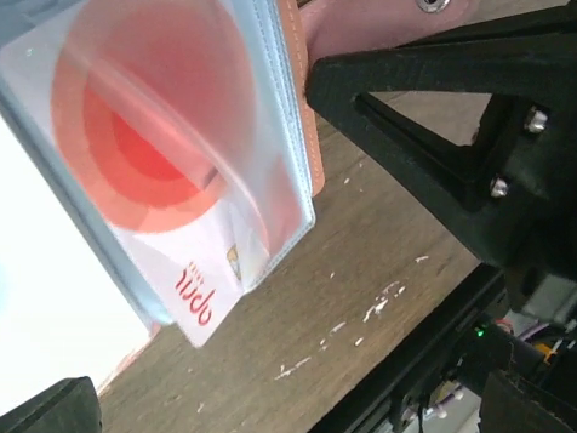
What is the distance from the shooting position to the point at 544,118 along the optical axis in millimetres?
119

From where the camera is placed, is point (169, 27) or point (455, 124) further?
point (455, 124)

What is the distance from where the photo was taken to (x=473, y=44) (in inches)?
4.98

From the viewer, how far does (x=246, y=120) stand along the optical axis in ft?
0.407

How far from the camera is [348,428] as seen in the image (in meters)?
0.334

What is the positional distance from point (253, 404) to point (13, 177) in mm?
166

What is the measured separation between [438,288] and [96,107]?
29.6 cm

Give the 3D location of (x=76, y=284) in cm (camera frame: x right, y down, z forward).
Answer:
(-5.3, 1.7, 11.7)

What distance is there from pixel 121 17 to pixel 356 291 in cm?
18.7

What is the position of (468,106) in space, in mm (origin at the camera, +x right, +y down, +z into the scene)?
(95, -58, 252)

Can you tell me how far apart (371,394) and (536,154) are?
271 mm

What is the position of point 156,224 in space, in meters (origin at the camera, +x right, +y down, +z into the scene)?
(-0.031, 0.002, 0.111)

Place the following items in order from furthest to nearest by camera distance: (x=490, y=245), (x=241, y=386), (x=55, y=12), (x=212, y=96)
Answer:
(x=241, y=386)
(x=490, y=245)
(x=212, y=96)
(x=55, y=12)

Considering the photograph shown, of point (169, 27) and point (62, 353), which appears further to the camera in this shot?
point (62, 353)

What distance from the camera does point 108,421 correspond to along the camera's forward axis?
0.089 meters

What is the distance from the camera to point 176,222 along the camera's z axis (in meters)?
0.115

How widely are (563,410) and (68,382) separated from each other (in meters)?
0.081

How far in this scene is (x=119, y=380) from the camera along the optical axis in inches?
6.04

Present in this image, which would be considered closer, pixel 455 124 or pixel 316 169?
pixel 316 169

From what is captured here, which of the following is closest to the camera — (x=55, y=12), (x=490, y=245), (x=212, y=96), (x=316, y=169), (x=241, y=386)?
(x=55, y=12)

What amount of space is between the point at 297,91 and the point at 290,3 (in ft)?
0.079

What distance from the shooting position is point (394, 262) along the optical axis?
26.8 centimetres

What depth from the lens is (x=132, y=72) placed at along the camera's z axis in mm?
99
